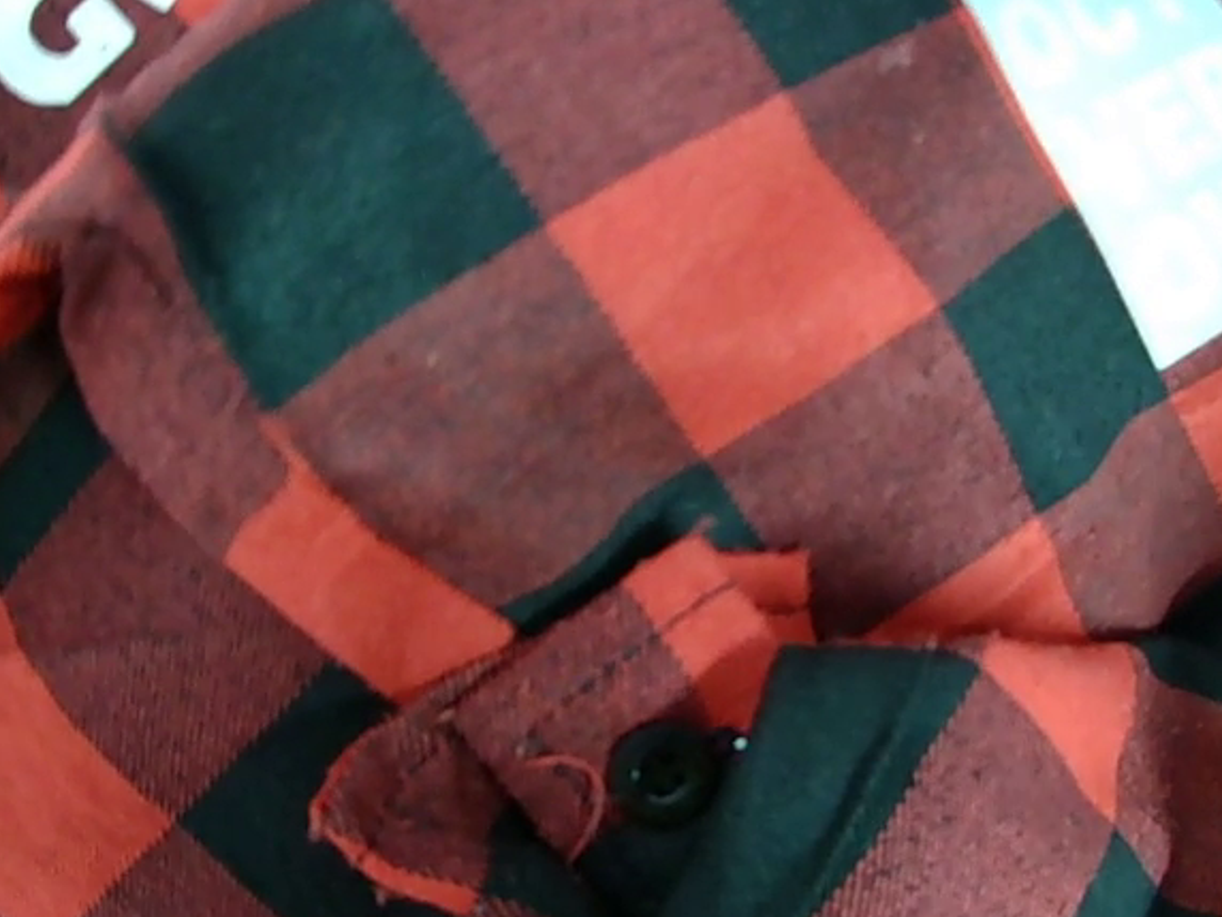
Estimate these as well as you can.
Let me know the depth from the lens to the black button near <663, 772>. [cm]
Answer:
I'd estimate 10.1 cm.
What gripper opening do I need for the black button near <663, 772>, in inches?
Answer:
My estimate is 0.5 in.
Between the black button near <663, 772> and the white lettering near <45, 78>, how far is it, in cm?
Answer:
About 13.5 cm, straight-line.
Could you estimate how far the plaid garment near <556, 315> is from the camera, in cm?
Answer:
The camera is 9.7 cm from the plaid garment near <556, 315>.
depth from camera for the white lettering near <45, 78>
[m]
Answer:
Its depth is about 0.096 m.
